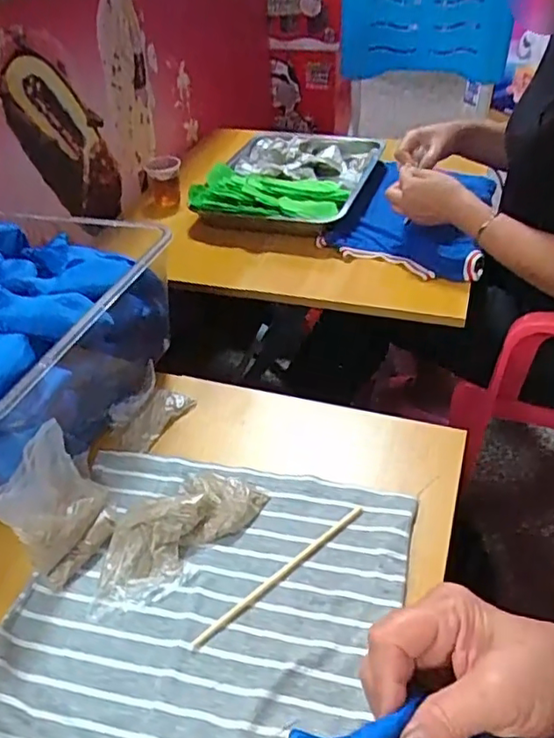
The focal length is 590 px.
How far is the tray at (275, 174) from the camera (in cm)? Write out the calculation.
Opposite edges: (189, 188), (356, 200)
True span ≈ 29.7 cm
Apparent span = √((356 − 189)² + (200 − 188)²) = 167 px
Depth = focal length × true span ÷ apparent span = 590 × 29.7 ÷ 167 = 104.9 cm
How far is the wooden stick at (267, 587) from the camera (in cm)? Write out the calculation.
Opposite edges: (192, 648), (363, 508)
True span ≈ 16.6 cm
Apparent span = √((363 − 192)² + (648 − 508)²) = 221 px
Depth = focal length × true span ÷ apparent span = 590 × 16.6 ÷ 221 = 44.3 cm
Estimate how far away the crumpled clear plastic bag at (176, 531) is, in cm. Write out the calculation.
Opposite edges: (91, 617), (265, 492)
True span ≈ 16.9 cm
Apparent span = √((265 − 91)² + (617 − 492)²) = 214 px
Depth = focal length × true span ÷ apparent span = 590 × 16.9 ÷ 214 = 46.6 cm
